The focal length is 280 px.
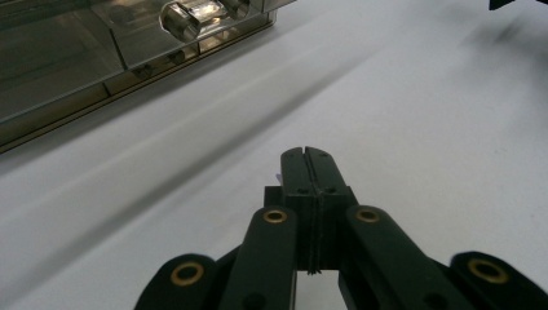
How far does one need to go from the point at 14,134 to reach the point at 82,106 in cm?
3.7

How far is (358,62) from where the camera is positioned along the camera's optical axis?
239 millimetres

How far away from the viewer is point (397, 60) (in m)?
0.25

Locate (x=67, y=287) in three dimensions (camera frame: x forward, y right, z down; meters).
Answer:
(0.127, -0.094, 0.060)

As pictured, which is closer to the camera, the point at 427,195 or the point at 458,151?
the point at 427,195

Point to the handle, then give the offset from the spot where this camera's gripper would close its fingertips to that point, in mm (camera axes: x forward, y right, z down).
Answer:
[195, 14], offset (-8, -39, -61)

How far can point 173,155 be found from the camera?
0.559 ft

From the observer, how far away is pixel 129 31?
0.10 meters

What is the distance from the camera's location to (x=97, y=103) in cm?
18.1

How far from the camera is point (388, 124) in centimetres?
20.2

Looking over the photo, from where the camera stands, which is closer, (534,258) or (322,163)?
(322,163)

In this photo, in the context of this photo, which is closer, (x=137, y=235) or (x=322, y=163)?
(x=322, y=163)

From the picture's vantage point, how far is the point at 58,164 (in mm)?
160

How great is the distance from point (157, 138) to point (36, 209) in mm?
70

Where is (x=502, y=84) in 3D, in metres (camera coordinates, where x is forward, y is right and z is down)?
(0.242, 0.198, -0.061)

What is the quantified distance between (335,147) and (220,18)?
10.8cm

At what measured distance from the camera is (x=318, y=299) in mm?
134

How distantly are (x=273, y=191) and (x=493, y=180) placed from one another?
0.560ft
